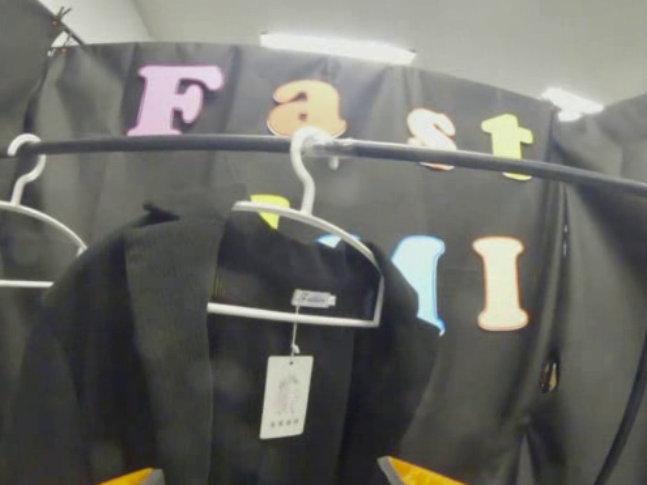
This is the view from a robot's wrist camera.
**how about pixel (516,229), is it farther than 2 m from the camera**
No

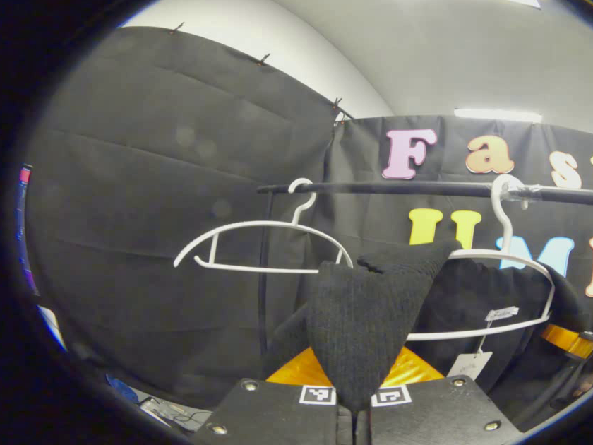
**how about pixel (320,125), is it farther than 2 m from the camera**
No

